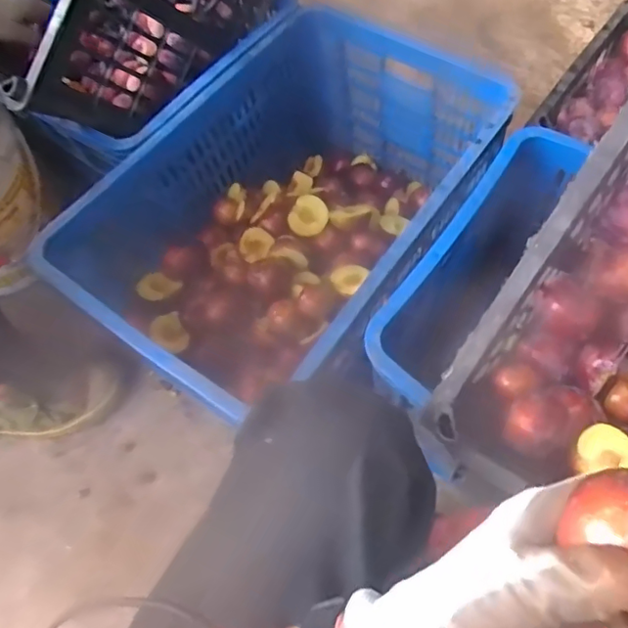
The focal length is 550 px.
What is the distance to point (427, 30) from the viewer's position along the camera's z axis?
1.197 meters

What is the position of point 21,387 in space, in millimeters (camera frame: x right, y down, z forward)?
(-415, 102, 855)

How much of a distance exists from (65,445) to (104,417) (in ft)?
0.227

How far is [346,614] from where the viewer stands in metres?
0.285

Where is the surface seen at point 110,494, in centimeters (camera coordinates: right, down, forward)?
(-29.7, 26.4, 88.1)

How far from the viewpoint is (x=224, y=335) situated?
75.7 centimetres

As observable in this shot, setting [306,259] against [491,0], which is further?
[491,0]

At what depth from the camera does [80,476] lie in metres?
0.899

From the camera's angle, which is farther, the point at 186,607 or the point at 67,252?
the point at 67,252

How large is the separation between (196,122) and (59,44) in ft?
0.584

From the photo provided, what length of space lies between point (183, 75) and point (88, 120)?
0.555 ft

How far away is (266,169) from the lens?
3.120ft

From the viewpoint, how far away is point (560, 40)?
1203 mm

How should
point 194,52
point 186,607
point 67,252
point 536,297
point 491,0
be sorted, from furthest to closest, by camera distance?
point 491,0, point 194,52, point 67,252, point 536,297, point 186,607

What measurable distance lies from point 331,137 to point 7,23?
0.530 metres

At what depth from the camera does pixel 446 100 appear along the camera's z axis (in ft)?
2.539

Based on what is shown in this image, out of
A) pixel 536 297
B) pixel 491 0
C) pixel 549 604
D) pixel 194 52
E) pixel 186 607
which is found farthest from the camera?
pixel 491 0

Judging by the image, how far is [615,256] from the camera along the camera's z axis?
46.4 cm

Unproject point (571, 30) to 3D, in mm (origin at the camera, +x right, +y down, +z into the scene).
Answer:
(616, -678, 1216)

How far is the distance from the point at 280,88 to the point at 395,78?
18.5 cm

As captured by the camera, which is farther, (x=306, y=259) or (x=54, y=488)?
(x=54, y=488)

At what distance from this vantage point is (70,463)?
2.976 feet

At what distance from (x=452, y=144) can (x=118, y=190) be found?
48.5cm
